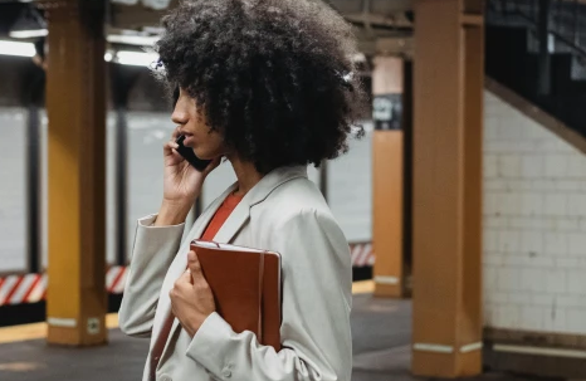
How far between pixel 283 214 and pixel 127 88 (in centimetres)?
1323

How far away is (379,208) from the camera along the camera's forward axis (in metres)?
16.5

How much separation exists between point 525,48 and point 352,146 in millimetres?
8038

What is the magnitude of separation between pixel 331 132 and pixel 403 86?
13.9 m

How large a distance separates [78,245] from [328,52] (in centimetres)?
999

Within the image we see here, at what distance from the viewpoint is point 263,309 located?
2.37m

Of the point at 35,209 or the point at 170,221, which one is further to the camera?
the point at 35,209

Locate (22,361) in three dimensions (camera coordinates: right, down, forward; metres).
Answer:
(-2.56, 1.62, 11.27)

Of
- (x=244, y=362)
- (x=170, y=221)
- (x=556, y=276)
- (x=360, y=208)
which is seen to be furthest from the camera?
(x=360, y=208)

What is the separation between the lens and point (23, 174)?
14.0m

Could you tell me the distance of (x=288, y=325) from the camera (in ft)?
7.70

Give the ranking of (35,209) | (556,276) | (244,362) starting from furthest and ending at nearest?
(35,209) > (556,276) > (244,362)

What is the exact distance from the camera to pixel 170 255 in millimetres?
2774

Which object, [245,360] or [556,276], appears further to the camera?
[556,276]

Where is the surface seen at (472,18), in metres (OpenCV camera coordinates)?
(1.52, -1.46, 10.30)

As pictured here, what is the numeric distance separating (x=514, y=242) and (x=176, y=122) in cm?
843

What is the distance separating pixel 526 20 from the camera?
1173 cm

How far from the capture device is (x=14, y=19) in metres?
11.3

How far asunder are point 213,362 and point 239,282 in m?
0.17

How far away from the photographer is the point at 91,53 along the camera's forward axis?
12177mm

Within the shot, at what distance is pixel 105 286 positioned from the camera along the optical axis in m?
12.3

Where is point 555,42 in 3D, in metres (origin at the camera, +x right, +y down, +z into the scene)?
(2.52, -1.43, 11.71)

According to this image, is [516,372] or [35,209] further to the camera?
[35,209]
